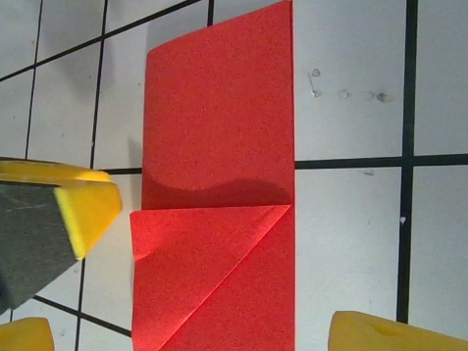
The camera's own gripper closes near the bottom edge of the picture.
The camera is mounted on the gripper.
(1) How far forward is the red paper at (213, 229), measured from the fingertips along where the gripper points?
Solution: 10.3 centimetres
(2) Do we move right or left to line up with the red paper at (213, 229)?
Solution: right
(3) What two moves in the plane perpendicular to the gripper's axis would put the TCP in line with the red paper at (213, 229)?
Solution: right by 1.5 centimetres, down by 3.5 centimetres
